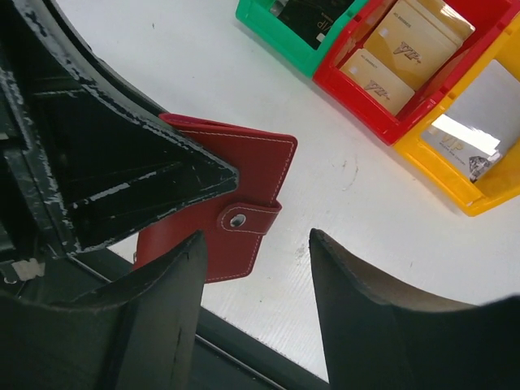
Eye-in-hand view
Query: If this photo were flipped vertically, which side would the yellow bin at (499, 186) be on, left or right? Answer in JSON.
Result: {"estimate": "right"}
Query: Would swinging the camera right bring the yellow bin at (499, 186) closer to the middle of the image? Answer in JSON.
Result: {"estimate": "yes"}
